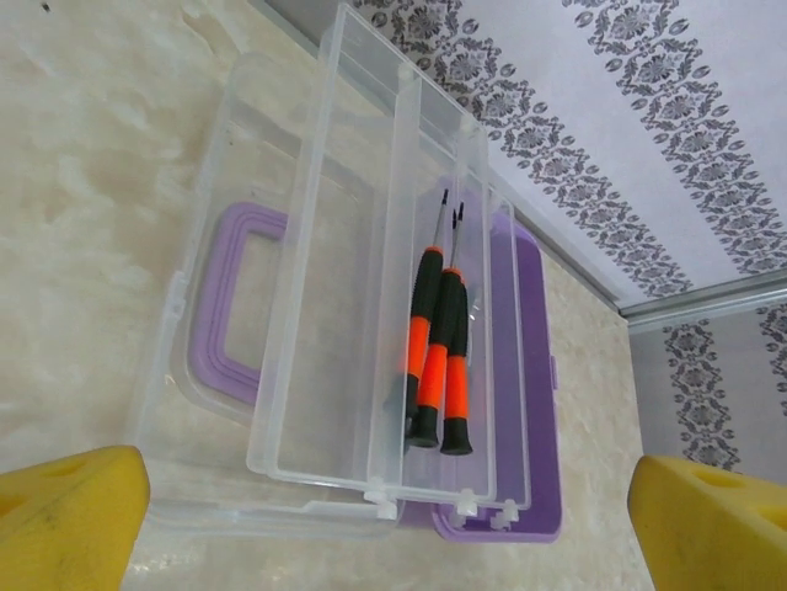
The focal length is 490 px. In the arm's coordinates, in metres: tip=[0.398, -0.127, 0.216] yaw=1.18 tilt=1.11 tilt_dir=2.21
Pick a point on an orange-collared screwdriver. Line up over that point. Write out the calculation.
Orange-collared screwdriver: at (446, 310)
Where the gripper would land: (76, 496)
Gap right in the picture ≈ 0.114 m
Gap up in the picture ≈ 0.090 m
Picture right, in the arm's axes = (cos(yaw), sin(yaw)) = (cos(1.18), sin(1.18)) = (0.381, 0.925)
Picture up, in the arm's axes = (-sin(yaw), cos(yaw)) = (-0.925, 0.381)
Move = gap right · picture right + gap up · picture up = 0.114 · (0.381, 0.925) + 0.090 · (-0.925, 0.381) = (-0.040, 0.140) m
New position = tip + move = (0.398, -0.127) + (-0.040, 0.140) = (0.358, 0.013) m
Distance to move = √((-0.040)² + 0.140²) = 0.146 m
Lined up before the move (within 0.02 m)? 0.146 ≥ 0.02, so no
